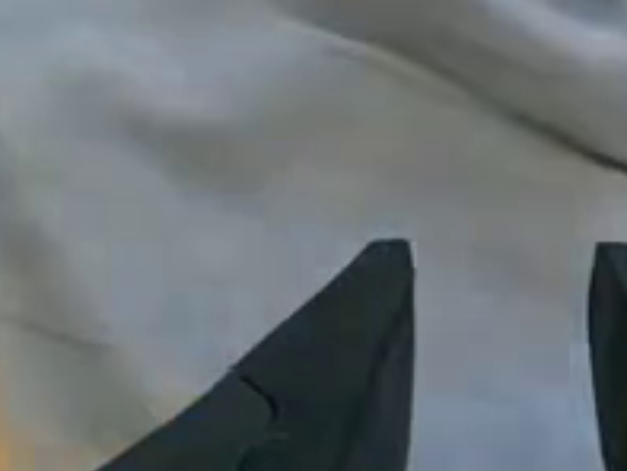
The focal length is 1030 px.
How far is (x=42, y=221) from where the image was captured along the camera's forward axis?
149 millimetres

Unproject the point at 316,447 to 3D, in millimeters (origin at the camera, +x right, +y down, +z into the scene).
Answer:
(0, 13, 66)

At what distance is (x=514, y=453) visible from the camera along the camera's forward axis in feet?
0.520

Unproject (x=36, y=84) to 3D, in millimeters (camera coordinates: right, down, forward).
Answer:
(-39, -21, 145)

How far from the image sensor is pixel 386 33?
0.475ft

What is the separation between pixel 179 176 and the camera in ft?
0.491

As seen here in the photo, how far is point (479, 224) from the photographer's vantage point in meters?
0.153

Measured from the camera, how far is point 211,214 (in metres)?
0.152

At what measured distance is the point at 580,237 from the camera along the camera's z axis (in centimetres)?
15.2

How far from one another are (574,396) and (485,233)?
2.8 cm

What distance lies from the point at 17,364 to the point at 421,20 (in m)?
0.078

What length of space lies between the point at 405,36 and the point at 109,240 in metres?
0.051

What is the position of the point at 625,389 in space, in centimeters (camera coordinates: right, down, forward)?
(2.7, 1.3, 9.1)

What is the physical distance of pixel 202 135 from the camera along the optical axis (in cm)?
14.7

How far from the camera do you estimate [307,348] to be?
0.080 m

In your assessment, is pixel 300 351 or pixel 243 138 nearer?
pixel 300 351

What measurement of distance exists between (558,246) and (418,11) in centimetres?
4.1

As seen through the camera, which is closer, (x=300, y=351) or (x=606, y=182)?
(x=300, y=351)

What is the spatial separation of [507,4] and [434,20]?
0.035 ft

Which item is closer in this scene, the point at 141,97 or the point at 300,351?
the point at 300,351
